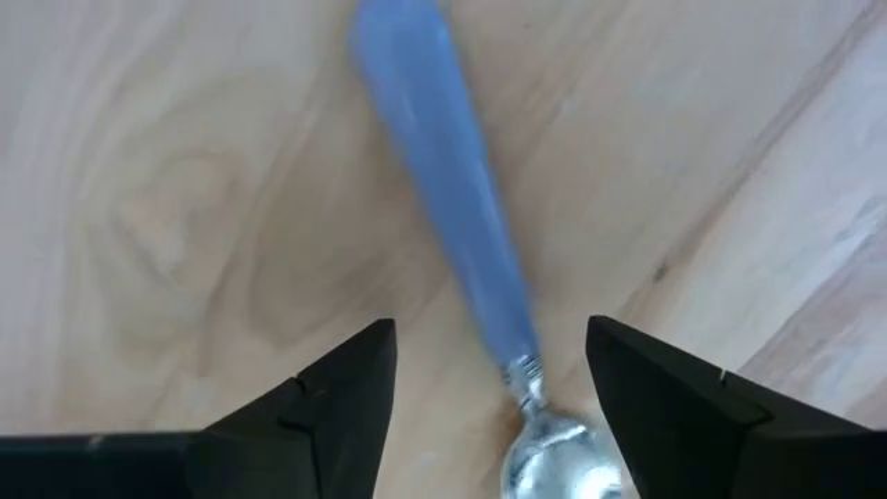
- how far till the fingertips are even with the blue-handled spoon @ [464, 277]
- Still 0.007 m.
